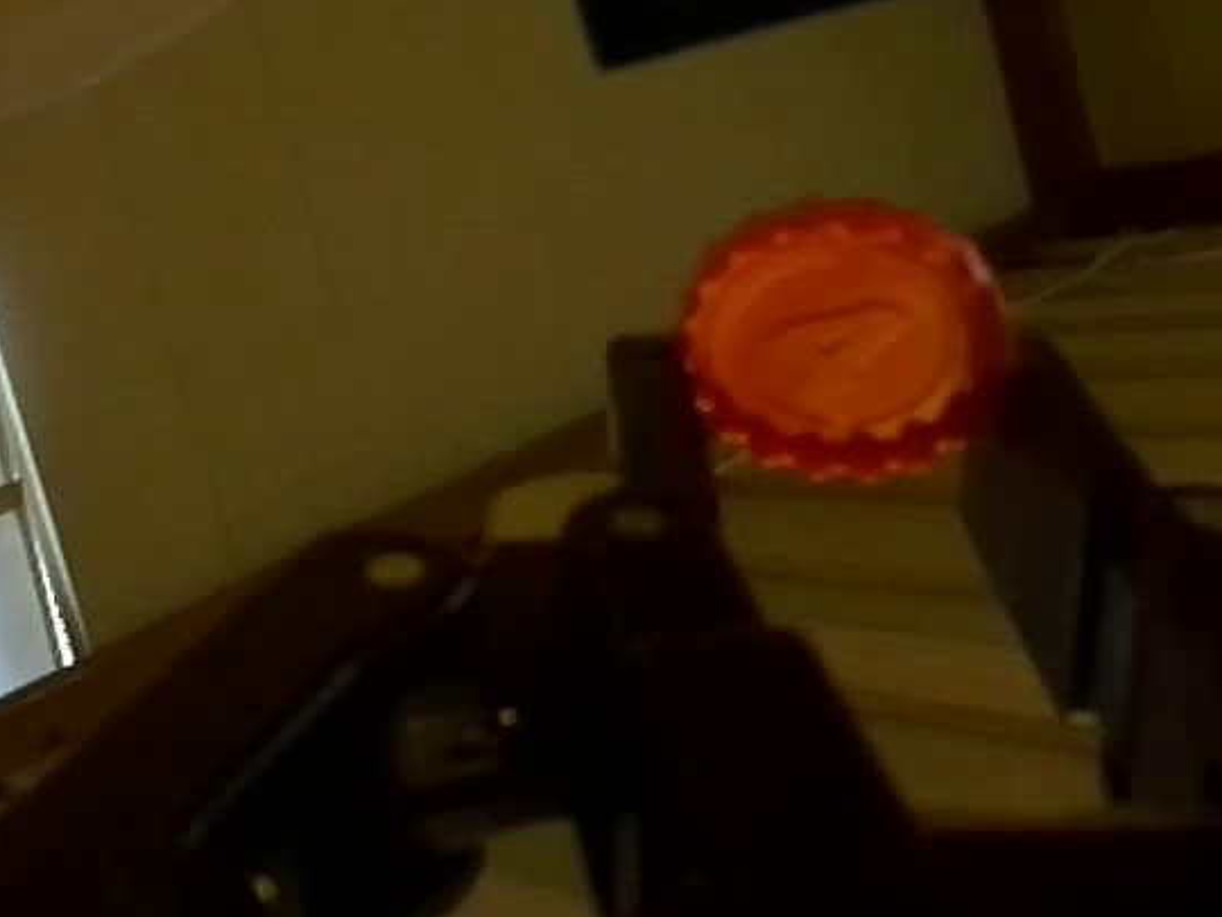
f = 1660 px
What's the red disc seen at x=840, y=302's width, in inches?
Approx. 1.2 in

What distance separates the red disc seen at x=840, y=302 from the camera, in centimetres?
Approx. 15.9 cm

